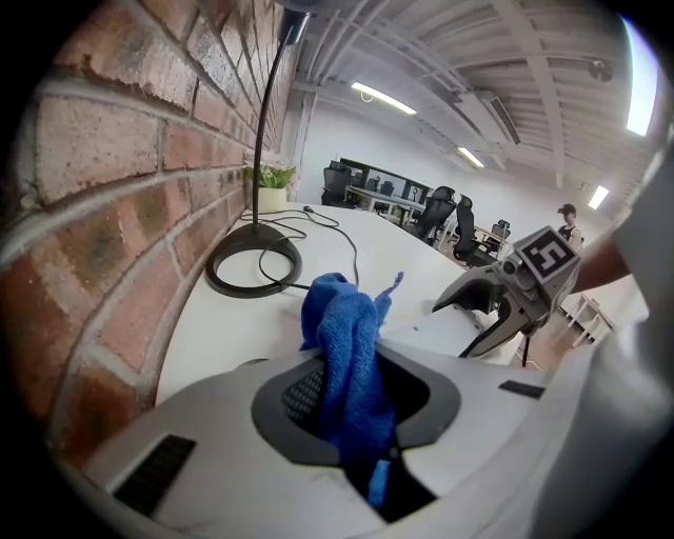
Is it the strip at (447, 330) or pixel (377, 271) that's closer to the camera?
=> Between pixel (377, 271) and the strip at (447, 330), the nearer to the camera turns out to be the strip at (447, 330).
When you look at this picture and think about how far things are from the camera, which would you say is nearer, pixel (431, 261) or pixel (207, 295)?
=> Of pixel (207, 295) and pixel (431, 261), the one nearer the lens is pixel (207, 295).
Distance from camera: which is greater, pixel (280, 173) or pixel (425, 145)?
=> Of pixel (280, 173) and pixel (425, 145), the one sitting further away is pixel (425, 145).
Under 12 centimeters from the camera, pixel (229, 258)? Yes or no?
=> No
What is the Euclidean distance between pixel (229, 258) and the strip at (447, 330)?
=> Straight-line distance, pixel (229, 258) to the strip at (447, 330): 32.0 centimeters.
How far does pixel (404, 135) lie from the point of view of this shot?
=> Seen from the camera, pixel (404, 135) lies at a depth of 329.6 centimeters.
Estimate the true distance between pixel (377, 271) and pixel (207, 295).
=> The straight-line distance between pixel (377, 271) and pixel (207, 295) is 26.5 centimeters.
